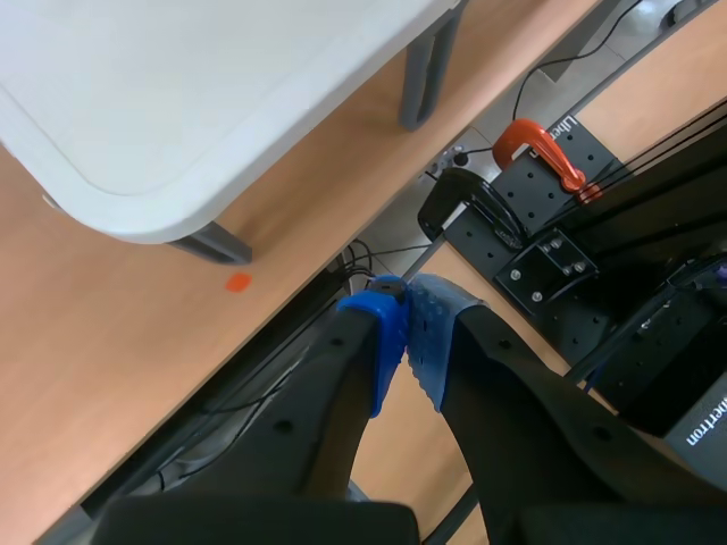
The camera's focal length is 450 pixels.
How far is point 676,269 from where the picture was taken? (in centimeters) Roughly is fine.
~36 cm
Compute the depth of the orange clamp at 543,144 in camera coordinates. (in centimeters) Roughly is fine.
~45 cm
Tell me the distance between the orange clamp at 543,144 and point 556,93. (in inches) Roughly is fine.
~36 in
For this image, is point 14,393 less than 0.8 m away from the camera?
Yes
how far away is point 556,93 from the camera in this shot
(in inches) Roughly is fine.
~48 in
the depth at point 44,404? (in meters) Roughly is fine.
~0.47 m
